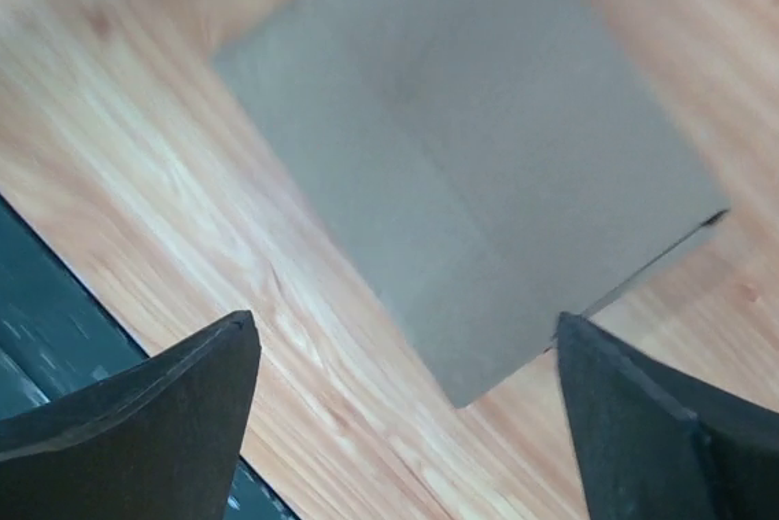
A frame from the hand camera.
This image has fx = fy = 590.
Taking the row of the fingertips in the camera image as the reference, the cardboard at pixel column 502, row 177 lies above it.
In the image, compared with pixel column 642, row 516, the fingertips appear higher.
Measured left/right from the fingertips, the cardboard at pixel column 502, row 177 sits 4.1 cm right.
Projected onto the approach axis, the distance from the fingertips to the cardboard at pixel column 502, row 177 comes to 8.7 cm.
